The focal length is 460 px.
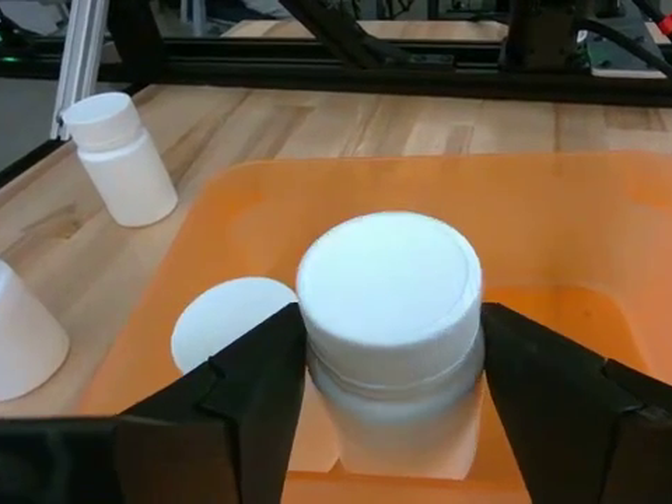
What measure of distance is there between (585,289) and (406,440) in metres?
0.149

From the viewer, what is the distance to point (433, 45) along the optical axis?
0.389 m

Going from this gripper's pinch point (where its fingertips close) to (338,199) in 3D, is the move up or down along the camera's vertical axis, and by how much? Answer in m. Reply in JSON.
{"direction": "up", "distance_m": 0.041}

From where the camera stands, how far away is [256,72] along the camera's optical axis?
1.337ft

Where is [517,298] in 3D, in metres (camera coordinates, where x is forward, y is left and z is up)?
(0.208, -0.084, -0.022)

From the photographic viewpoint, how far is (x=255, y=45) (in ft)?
1.433

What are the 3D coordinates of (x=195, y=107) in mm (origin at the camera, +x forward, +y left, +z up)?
(401, 122, 126)

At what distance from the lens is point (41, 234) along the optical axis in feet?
0.950

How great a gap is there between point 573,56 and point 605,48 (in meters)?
0.027

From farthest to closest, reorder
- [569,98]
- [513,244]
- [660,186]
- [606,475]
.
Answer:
[569,98]
[513,244]
[660,186]
[606,475]

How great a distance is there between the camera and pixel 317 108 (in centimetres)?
37.3

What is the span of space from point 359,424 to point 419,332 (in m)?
0.031

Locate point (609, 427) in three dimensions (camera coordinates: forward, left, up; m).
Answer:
(0.060, -0.037, -0.024)

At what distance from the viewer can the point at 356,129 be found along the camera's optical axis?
34.0 cm

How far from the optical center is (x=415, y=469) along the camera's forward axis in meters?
0.110

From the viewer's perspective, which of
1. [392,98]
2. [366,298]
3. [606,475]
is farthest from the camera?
[392,98]

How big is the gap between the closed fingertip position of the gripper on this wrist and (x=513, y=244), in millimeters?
114

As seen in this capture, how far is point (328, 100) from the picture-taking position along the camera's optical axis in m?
0.381

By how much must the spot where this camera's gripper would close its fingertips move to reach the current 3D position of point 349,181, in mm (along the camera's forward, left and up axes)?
(83, 10, 47)

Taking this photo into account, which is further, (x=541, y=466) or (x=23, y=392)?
(x=23, y=392)

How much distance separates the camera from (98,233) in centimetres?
28.3

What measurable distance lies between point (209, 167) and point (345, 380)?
26.7 centimetres

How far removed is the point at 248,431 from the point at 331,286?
3.2cm

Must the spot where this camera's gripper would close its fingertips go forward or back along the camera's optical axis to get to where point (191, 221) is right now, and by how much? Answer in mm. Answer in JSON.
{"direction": "forward", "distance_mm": 63}

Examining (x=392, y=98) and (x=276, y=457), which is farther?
(x=392, y=98)

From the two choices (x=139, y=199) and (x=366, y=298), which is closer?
(x=366, y=298)

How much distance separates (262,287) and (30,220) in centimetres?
24.5
